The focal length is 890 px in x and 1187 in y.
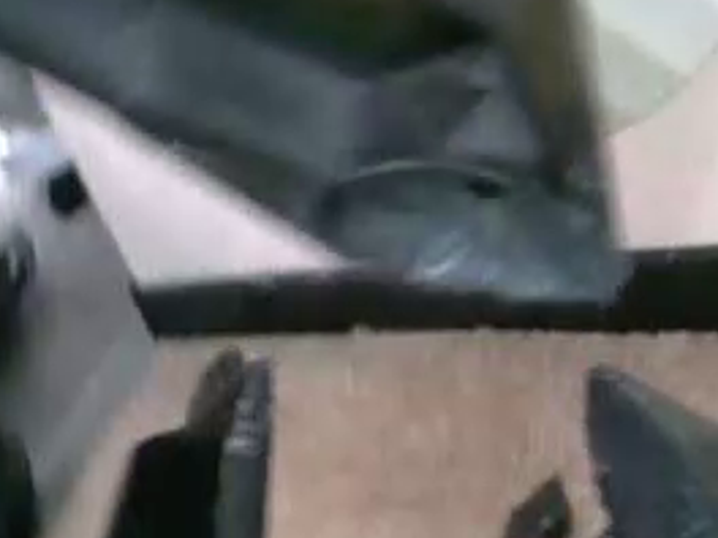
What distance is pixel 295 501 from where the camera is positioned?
69.2cm

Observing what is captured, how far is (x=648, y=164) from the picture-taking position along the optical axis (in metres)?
0.582

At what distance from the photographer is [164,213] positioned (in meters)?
0.846

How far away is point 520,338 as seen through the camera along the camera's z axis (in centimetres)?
69.1

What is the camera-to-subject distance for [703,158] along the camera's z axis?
563 mm

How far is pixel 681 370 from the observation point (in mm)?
599

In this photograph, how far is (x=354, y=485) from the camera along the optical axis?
674mm

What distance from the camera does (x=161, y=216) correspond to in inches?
33.52

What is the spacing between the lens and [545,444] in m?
0.615
